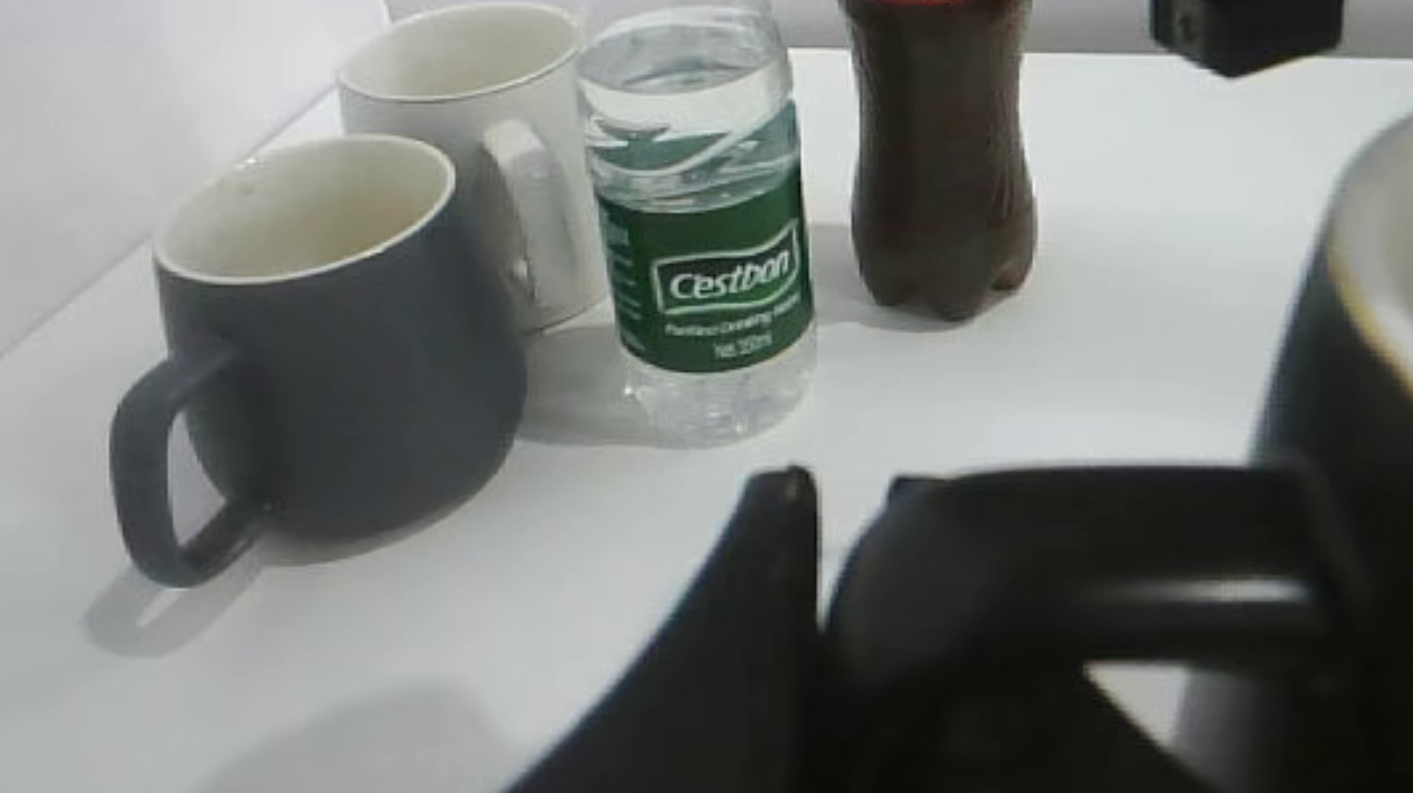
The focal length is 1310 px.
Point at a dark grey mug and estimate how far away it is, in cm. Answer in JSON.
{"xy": [315, 344], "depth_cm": 32.8}
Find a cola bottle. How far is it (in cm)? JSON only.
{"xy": [938, 131], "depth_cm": 40.2}
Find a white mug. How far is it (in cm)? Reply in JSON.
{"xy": [485, 142], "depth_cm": 40.4}
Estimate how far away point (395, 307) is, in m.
0.335
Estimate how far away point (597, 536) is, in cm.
35.6
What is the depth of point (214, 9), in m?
0.566
